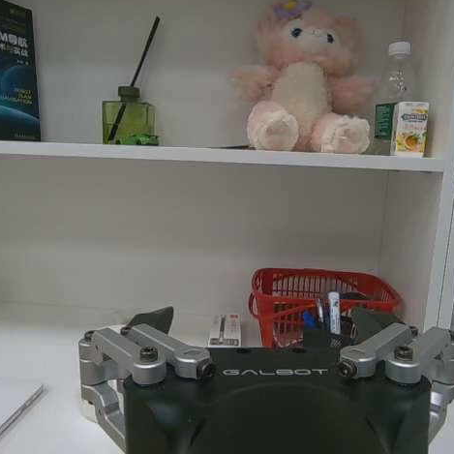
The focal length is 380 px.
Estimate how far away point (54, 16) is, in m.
0.732
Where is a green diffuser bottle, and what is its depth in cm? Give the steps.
Position in the image: (129, 119)
Endpoints: (103, 115), (154, 115)
Apparent span = 154 - 103 = 51 px
Real span ≈ 9.7 cm
Distance from the camera = focal length * real span / apparent span = 380 * 9.7 / 51 = 72.3 cm
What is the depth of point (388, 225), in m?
0.736
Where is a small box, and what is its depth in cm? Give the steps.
Position in the image: (226, 333)
Endpoints: (210, 330), (240, 330)
Apparent span = 240 - 210 = 30 px
Real span ≈ 5.5 cm
Distance from the camera = focal length * real span / apparent span = 380 * 5.5 / 30 = 69.7 cm
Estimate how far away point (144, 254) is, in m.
0.805
